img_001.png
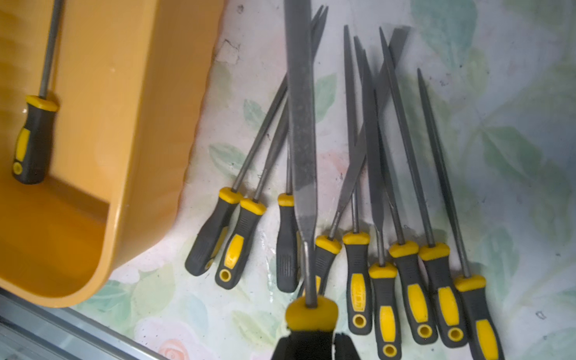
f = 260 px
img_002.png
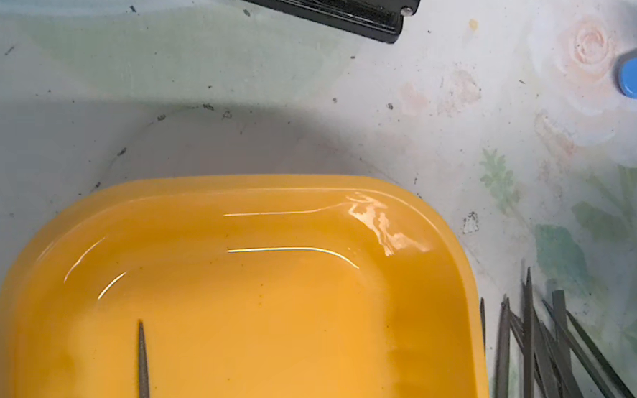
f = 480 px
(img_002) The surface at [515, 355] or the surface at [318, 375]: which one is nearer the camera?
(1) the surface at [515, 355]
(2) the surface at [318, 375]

(2) the surface at [318, 375]

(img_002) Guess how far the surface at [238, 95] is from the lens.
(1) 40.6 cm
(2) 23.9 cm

(2) 23.9 cm

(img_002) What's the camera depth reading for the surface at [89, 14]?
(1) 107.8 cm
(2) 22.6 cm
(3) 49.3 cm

(2) 22.6 cm

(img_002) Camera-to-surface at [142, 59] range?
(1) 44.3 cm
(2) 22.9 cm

(2) 22.9 cm

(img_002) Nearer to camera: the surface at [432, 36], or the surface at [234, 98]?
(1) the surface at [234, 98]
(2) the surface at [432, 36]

(1) the surface at [234, 98]

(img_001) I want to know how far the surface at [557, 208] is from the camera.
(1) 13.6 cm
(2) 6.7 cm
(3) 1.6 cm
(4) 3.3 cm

(1) 13.6 cm

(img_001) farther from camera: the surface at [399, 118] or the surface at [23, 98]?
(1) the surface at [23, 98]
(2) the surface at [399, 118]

(1) the surface at [23, 98]

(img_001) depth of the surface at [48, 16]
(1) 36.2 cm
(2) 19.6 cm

(2) 19.6 cm

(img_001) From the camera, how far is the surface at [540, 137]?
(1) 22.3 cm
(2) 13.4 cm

(2) 13.4 cm

